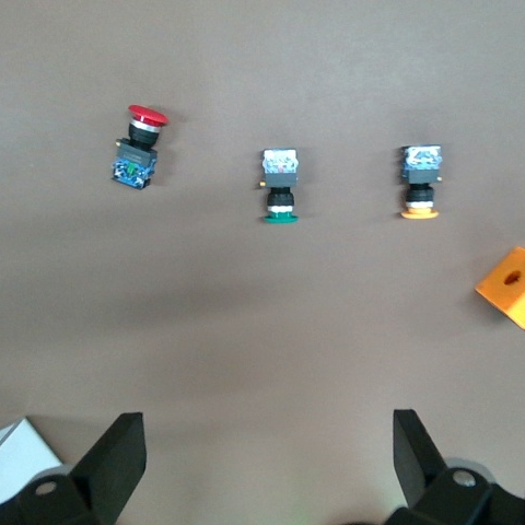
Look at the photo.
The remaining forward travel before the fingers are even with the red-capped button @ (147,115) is 26.5 cm.
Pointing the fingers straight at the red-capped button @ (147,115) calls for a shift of 13.1 cm left and 17.4 cm up.
